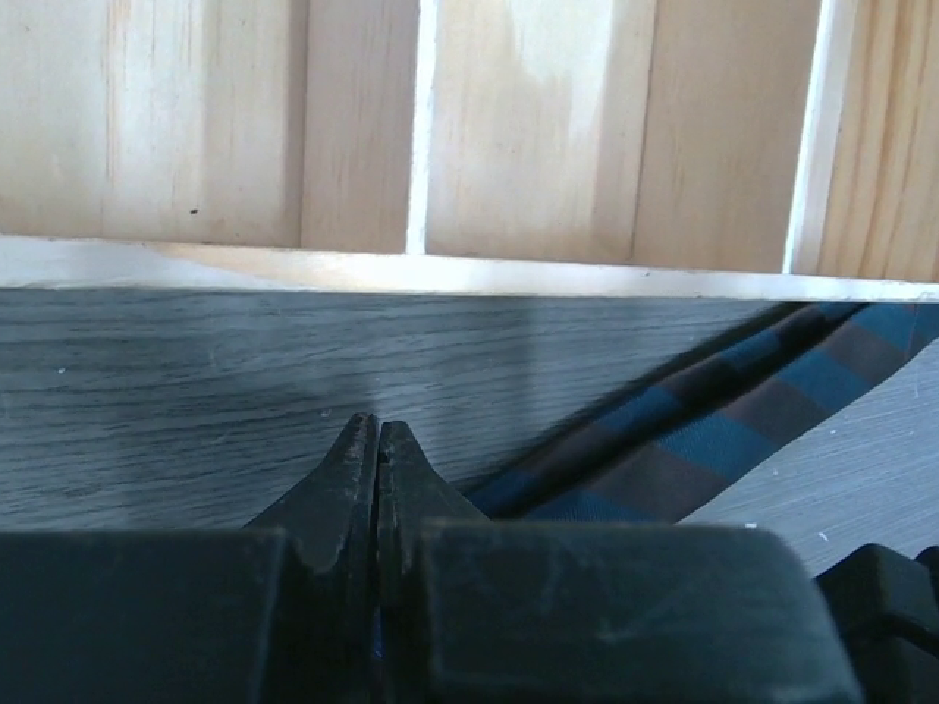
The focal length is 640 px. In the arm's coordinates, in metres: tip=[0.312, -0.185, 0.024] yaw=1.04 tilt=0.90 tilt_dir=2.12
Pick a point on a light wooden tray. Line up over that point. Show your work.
Light wooden tray: at (552, 147)
Spot straight below the gripper: (356, 424)
Error right in the picture: about 0.056 m
Error up in the picture: about 0.071 m
Picture right, in the arm's axes = (cos(yaw), sin(yaw)) = (cos(1.04), sin(1.04)) = (0.506, 0.862)
Picture up, in the arm's axes = (-sin(yaw), cos(yaw)) = (-0.862, 0.506)
Move = error right * picture right + error up * picture up = 0.056 * (0.506, 0.862) + 0.071 * (-0.862, 0.506) = (-0.033, 0.084) m
Target = tip + move = (0.312, -0.185) + (-0.033, 0.084) = (0.279, -0.101) m
Distance to move = sqrt((-0.033)^2 + 0.084^2) = 0.090 m
Lined up already (within 0.02 m)? 0.090 >= 0.02, so no
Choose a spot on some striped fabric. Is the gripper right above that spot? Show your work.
Striped fabric: at (647, 458)
Spot straight below the gripper: (356, 424)
Error right in the picture: about 0.099 m
Error up in the picture: about -0.021 m
Picture right, in the arm's axes = (cos(yaw), sin(yaw)) = (cos(1.04), sin(1.04)) = (0.506, 0.862)
Picture up, in the arm's axes = (-sin(yaw), cos(yaw)) = (-0.862, 0.506)
Move = error right * picture right + error up * picture up = 0.099 * (0.506, 0.862) + (-0.021) * (-0.862, 0.506) = (0.068, 0.075) m
Target = tip + move = (0.312, -0.185) + (0.068, 0.075) = (0.380, -0.110) m
Distance to move = sqrt(0.068^2 + 0.075^2) = 0.101 m
Lined up (within 0.02 m)? 0.101 >= 0.02, so no
